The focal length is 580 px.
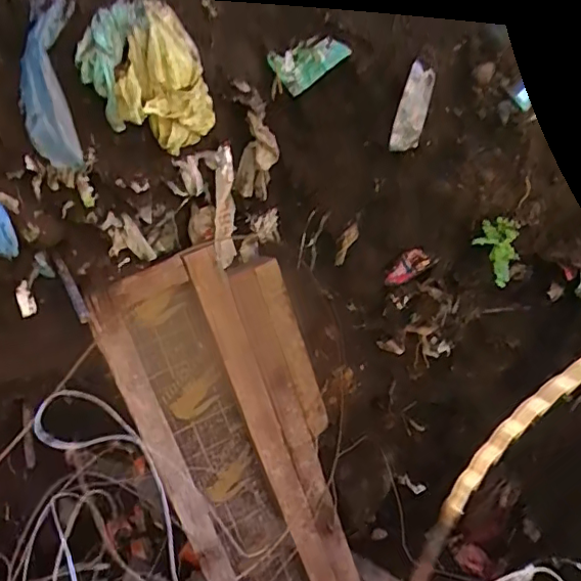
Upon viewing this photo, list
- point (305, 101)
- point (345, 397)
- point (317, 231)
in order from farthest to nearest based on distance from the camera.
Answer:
point (345, 397)
point (317, 231)
point (305, 101)

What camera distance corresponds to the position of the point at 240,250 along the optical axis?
0.959 metres

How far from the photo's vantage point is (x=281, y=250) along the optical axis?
96.1 cm

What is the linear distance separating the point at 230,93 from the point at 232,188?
0.134m

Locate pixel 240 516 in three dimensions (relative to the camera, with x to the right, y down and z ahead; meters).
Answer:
(-0.086, 0.391, 1.010)

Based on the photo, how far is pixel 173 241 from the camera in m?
0.874

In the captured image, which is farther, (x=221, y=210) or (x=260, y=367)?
(x=260, y=367)

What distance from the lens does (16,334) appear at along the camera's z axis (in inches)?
34.24

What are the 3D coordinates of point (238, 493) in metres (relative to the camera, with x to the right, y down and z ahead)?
(-0.088, 0.347, 0.995)

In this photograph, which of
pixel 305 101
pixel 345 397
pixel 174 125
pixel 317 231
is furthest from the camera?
pixel 345 397

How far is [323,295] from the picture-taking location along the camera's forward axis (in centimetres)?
98.5

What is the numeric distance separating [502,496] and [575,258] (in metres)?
0.597

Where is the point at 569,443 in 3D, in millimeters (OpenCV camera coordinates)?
(512, 281, 1069)

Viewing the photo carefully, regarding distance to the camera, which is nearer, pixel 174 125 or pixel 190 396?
pixel 174 125

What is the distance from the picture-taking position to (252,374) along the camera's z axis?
94.8 cm

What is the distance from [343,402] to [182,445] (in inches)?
12.03

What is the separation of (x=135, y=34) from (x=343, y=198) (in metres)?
0.368

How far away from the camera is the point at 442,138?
796 mm

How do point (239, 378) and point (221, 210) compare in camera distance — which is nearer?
point (221, 210)

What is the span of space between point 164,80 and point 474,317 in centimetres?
61.8

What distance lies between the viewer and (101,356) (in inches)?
33.04

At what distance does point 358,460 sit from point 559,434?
38.0 centimetres

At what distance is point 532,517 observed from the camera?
117.0 cm
